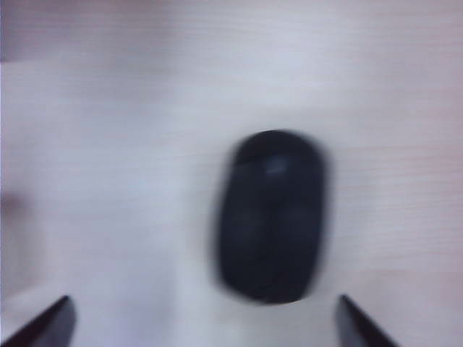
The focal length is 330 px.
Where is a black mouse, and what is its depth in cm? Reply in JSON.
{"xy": [270, 216], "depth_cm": 17.5}
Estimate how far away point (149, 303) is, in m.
0.221
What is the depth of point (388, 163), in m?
0.193
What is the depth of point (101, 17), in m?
0.204
